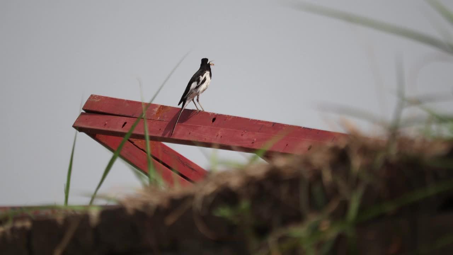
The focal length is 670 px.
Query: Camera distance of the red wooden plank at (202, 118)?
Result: In this image, the depth of the red wooden plank at (202, 118) is roughly 5.3 feet.
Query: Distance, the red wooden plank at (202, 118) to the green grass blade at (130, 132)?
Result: A string stretched from the red wooden plank at (202, 118) to the green grass blade at (130, 132) would measure 1.3 feet.
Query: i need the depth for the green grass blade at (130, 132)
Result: Relative to the camera, the green grass blade at (130, 132) sits at a depth of 4.1 feet.
